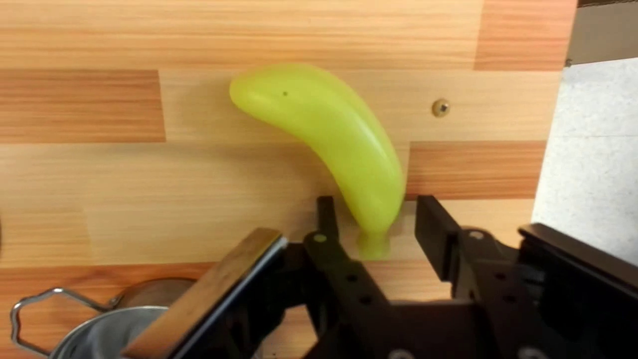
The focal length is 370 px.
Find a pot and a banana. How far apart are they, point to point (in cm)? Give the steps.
Pot: at (115, 329), depth: about 15.7 cm
Banana: at (344, 129), depth: about 14.4 cm
Gap in the image plane: about 12.8 cm
Depth gap = 15.7 - 14.4 = 1.3 cm
Total distance = sqrt(gap in the image plane^2 + depth gap^2) = sqrt(12.8^2 + 1.3^2) = 12.9 cm
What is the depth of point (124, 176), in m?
0.165
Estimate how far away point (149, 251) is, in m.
0.178
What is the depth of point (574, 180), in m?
0.817
